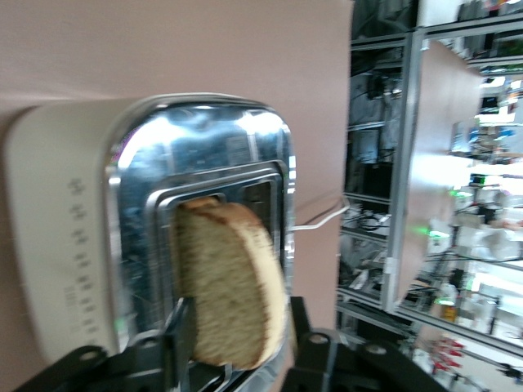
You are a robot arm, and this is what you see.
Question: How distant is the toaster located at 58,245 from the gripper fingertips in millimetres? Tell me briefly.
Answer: Close to 119 mm.

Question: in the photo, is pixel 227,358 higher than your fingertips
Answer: No.

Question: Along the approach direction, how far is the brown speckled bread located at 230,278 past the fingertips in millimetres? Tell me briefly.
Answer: Around 12 mm forward.

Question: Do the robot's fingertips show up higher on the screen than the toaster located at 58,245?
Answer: No.

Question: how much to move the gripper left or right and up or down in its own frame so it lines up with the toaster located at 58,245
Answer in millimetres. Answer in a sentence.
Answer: Move 112 mm left and 28 mm up.

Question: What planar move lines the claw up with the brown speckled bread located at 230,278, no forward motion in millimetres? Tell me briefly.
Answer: 8 mm left and 13 mm up.

